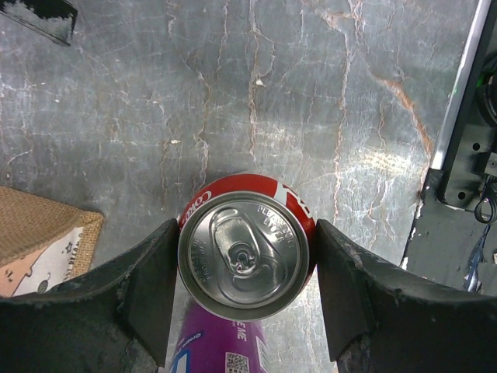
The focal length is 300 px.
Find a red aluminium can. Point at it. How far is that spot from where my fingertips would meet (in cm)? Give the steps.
Where the fingertips would meet: pixel (248, 225), depth ~ 14.9 cm
Red aluminium can: pixel (247, 252), depth ~ 12.7 cm
Forward = object depth - fingertip depth = 12.7 - 14.9 = -2.2 cm
Right of the fingertips ~ 0.0 cm
Down from the fingertips ~ 0.8 cm
Straight-line distance = sqrt(forward**2 + right**2 + down**2) = sqrt((-2.2)**2 + 0.0**2 + 0.8**2) = 2.3 cm
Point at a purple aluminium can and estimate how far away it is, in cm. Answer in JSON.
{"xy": [214, 345], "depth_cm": 17.3}
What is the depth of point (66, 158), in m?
0.229
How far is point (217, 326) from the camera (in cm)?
19.2
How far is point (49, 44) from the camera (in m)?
0.221
